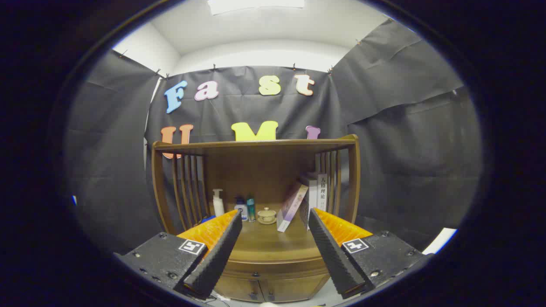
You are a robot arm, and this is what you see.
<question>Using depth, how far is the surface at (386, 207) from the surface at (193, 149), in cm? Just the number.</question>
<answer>103.6</answer>
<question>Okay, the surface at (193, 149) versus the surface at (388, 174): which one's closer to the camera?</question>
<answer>surface at (193, 149)</answer>
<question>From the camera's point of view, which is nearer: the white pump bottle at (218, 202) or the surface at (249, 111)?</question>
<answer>white pump bottle at (218, 202)</answer>
